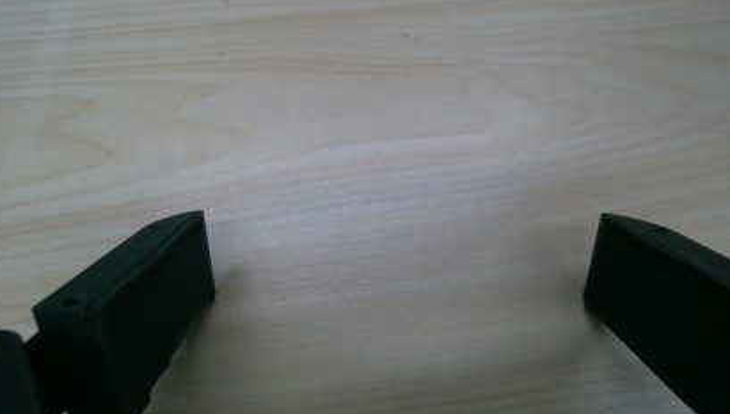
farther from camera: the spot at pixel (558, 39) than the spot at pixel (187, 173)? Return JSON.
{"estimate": true}
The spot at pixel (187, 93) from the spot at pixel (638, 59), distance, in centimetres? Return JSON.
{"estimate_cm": 15.3}
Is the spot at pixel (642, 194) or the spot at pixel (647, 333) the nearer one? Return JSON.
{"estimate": "spot at pixel (647, 333)"}
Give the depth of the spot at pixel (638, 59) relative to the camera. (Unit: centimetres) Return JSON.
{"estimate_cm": 13.2}
